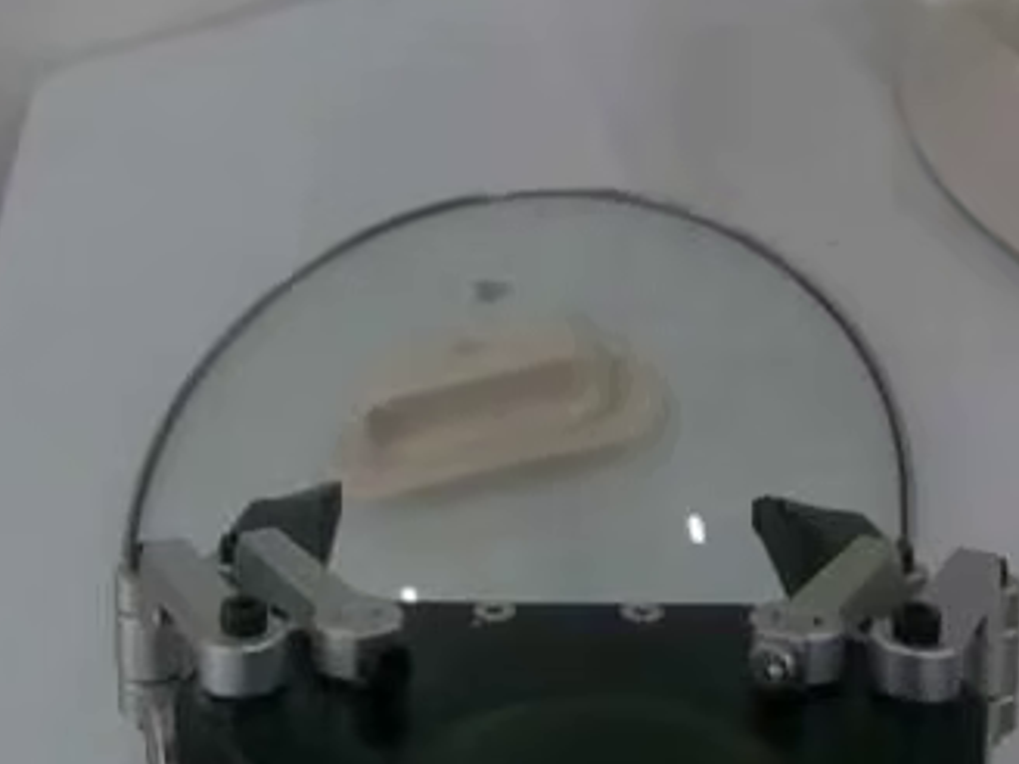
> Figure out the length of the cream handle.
108 millimetres
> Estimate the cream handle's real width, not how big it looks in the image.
45 millimetres
